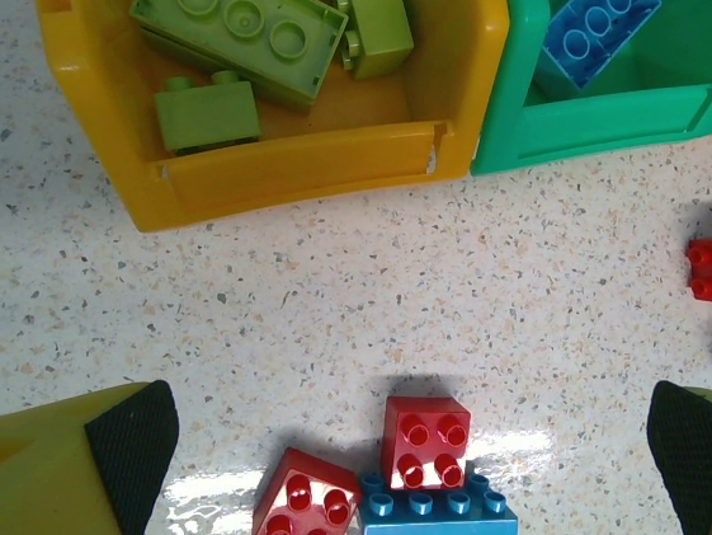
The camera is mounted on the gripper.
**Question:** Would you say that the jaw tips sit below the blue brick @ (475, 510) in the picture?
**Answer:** No.

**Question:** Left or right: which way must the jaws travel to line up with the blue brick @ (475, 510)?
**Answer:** Looks like right.

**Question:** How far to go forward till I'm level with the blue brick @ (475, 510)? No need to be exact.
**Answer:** The blue brick @ (475, 510): 2 in.

